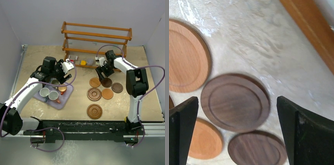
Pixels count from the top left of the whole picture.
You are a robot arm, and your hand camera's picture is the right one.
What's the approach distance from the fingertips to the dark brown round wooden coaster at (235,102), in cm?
1.9 cm
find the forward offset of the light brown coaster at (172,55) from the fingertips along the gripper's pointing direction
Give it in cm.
5.2 cm
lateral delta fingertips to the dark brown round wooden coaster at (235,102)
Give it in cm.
0.3 cm left
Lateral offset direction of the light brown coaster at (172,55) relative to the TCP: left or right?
left
